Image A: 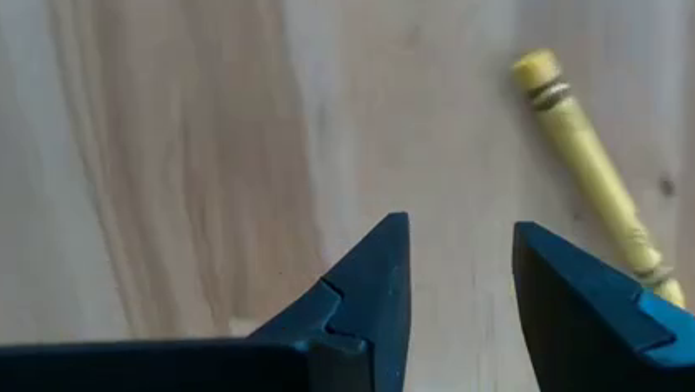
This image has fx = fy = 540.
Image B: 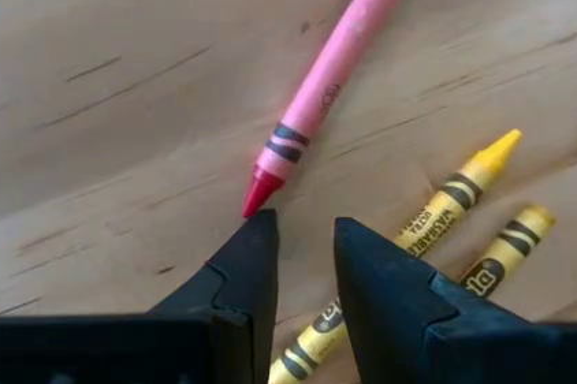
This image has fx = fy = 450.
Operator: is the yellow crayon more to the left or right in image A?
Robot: right
